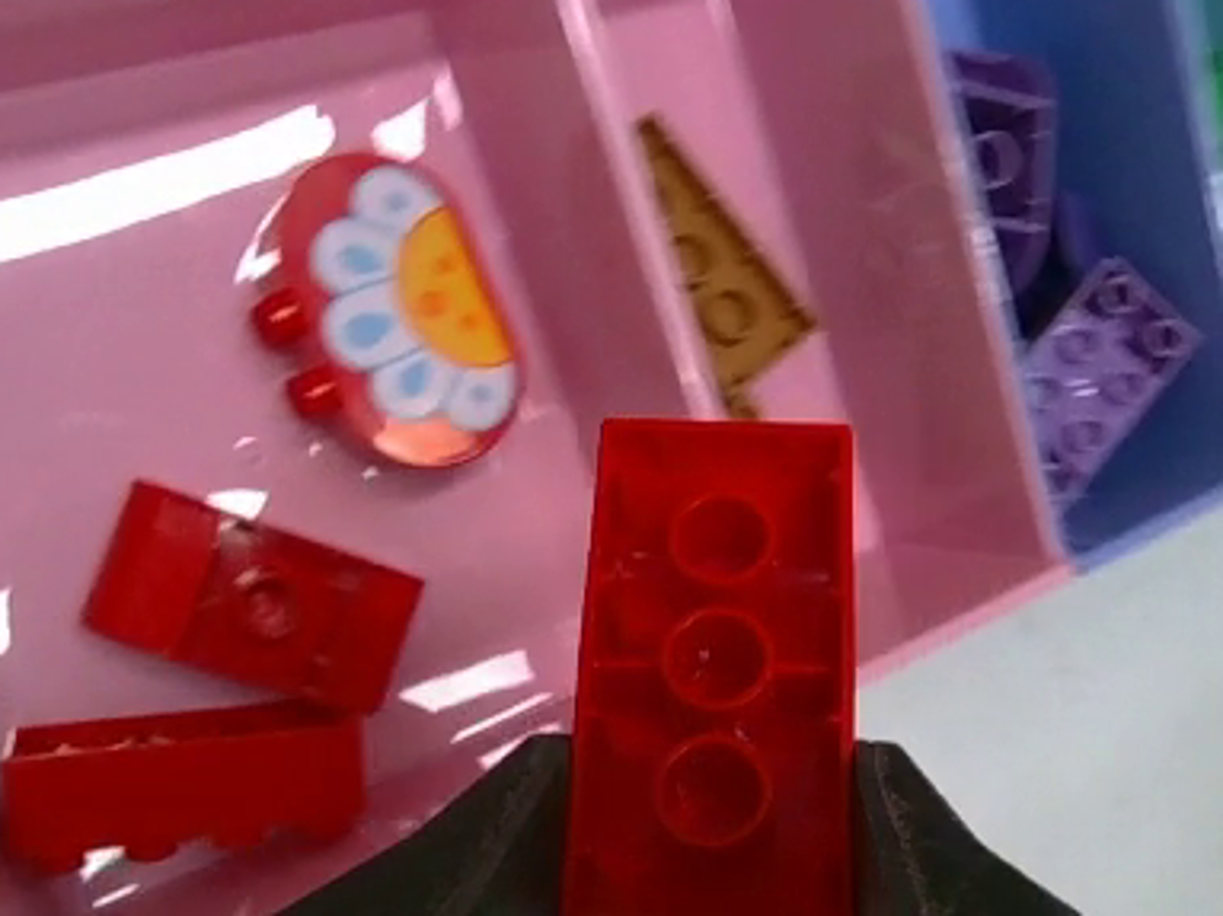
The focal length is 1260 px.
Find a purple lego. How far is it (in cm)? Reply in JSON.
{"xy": [1112, 352], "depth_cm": 32.0}
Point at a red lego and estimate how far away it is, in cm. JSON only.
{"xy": [713, 665], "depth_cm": 14.5}
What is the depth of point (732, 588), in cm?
14.5
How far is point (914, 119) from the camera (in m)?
0.267
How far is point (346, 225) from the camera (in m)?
0.242
